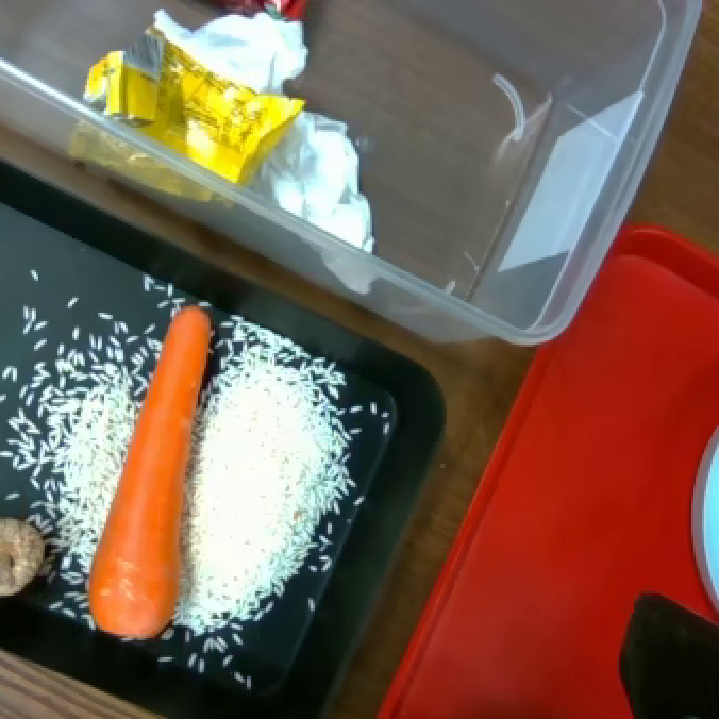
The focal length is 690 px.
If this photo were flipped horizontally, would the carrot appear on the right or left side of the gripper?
Right
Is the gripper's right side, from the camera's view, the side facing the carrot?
No
